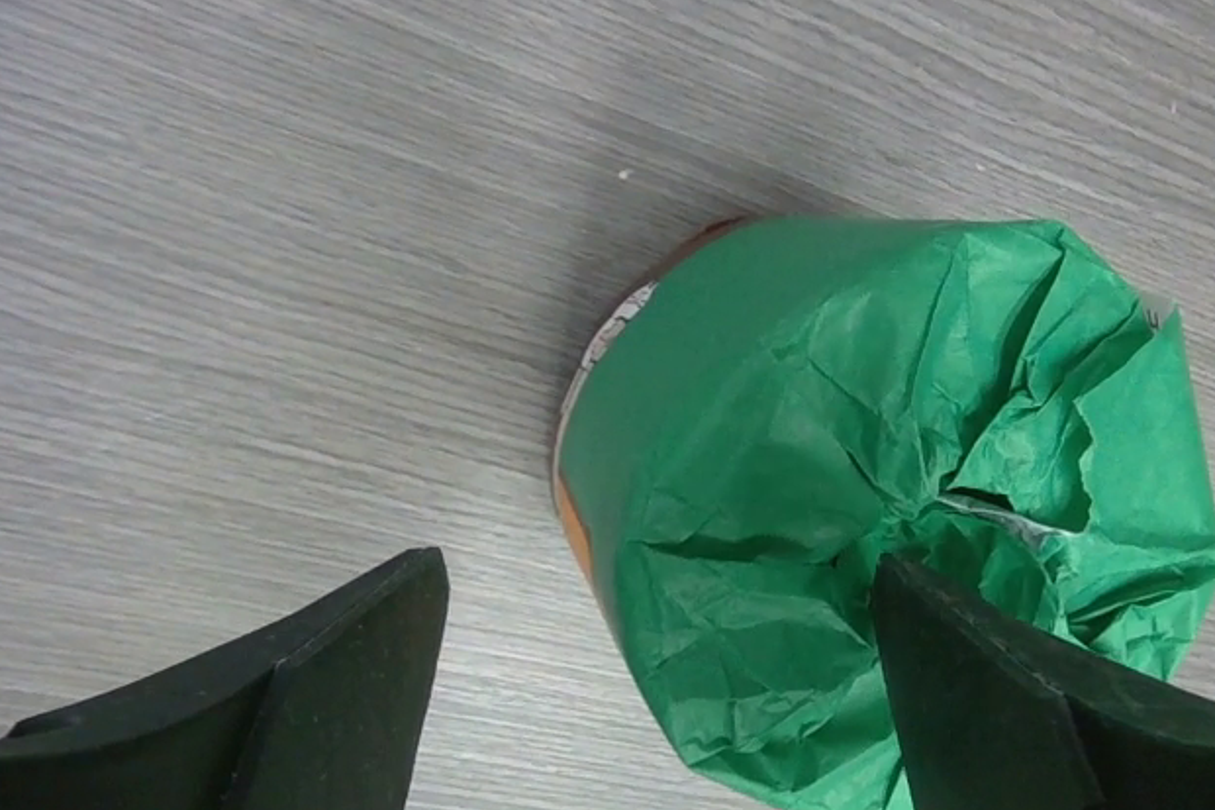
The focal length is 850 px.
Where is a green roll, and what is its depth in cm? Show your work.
Pixel: (876, 389)
Opposite edges: (615, 637), (1181, 324)
Size in pixels = √((1181 - 615)² + (637 - 324)²) = 647 px
Physical size ≈ 11.3 cm
Depth = focal length · physical size / size in pixels = 850 · 11.3 / 647 = 14.8 cm
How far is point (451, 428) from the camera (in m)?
0.234
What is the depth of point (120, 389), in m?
0.214
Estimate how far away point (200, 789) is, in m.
0.071
